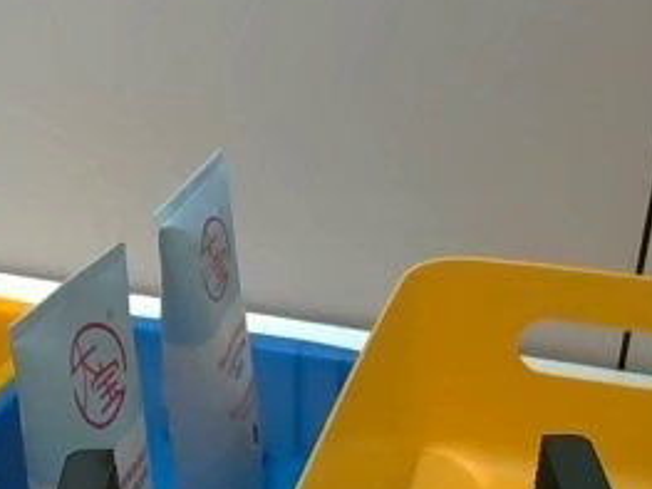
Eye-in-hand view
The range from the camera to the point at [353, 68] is 54.7 centimeters.
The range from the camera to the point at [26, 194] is 65.3 centimeters.
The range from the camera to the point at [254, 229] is 61.2 centimeters.
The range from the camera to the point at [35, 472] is 30.5 centimeters.
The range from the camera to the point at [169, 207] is 37.5 centimeters.
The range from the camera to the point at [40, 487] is 30.8 centimeters.
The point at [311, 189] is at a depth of 58.8 centimeters.
